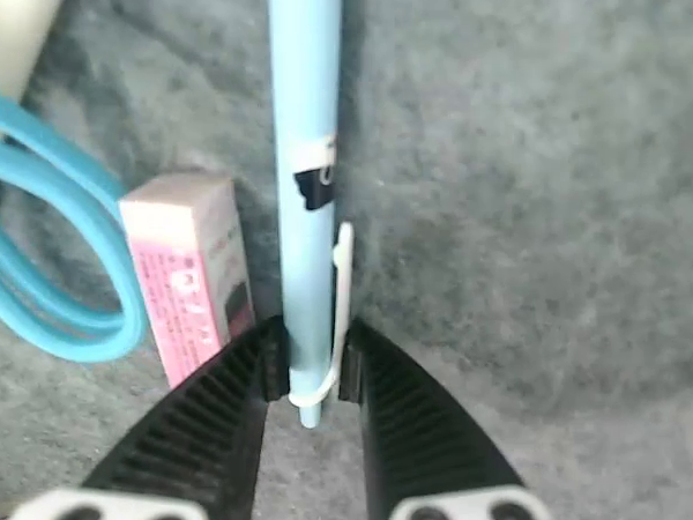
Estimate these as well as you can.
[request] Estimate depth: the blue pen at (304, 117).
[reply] 8.4cm
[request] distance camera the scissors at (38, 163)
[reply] 9.5cm
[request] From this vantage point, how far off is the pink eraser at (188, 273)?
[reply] 9.9cm
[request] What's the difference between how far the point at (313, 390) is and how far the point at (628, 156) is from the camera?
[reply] 2.8cm
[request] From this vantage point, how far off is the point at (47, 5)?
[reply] 8.4cm
